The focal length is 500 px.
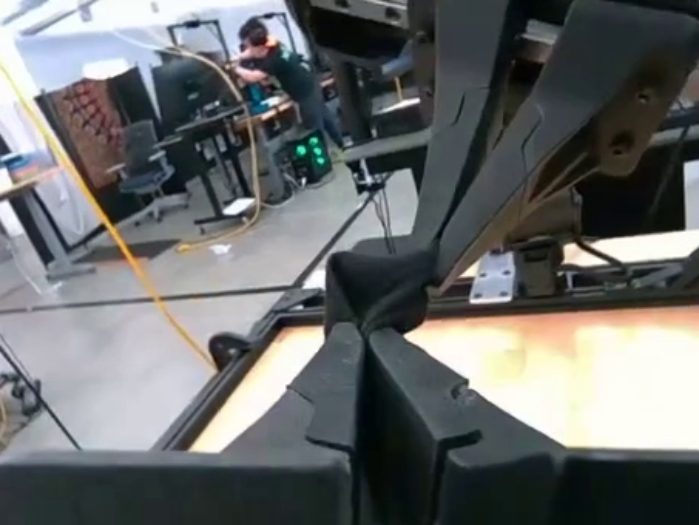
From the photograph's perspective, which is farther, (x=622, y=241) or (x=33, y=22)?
(x=33, y=22)

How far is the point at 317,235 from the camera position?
12.959 feet

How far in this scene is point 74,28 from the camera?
496.8cm

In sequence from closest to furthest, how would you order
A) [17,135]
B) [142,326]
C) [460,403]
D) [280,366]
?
[460,403] < [280,366] < [142,326] < [17,135]

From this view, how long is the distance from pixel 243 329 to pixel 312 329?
2.232 metres

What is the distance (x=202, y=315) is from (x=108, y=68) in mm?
3473

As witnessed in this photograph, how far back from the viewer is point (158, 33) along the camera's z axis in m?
5.137

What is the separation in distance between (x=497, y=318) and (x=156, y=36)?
5.592m

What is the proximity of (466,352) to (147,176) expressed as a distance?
5.442 meters

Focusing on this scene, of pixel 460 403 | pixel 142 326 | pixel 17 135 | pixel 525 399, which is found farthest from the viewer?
pixel 17 135

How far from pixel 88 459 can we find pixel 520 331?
61.2 cm

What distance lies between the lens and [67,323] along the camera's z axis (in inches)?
148.94

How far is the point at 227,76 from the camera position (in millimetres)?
4758

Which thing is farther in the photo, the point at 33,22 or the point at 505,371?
the point at 33,22

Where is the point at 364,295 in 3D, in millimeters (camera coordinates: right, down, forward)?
(4, 8, 123)

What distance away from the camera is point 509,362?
557 millimetres

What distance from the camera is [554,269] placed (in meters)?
0.608

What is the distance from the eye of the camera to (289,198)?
5.158 metres

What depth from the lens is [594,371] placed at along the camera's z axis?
51.2cm

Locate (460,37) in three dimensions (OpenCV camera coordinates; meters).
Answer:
(0.031, -0.064, 0.143)

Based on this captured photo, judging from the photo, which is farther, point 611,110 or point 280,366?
point 280,366

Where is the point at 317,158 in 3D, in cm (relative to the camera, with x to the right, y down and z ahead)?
(-33.9, -106.4, 510.9)
